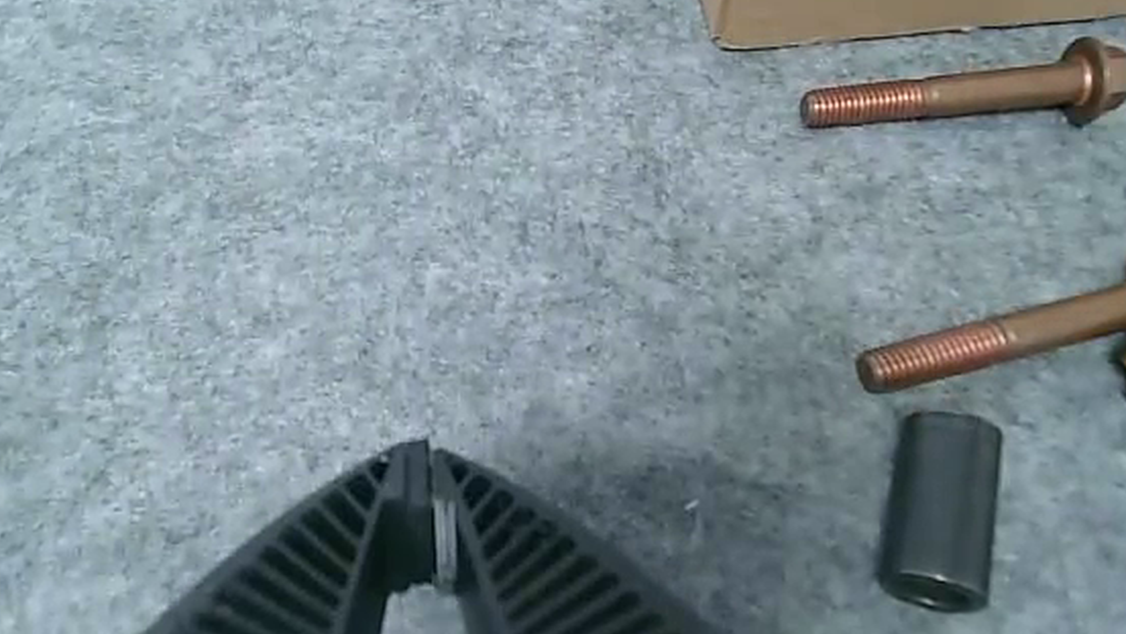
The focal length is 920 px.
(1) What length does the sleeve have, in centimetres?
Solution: 3.6
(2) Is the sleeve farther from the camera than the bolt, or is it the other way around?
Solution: bolt
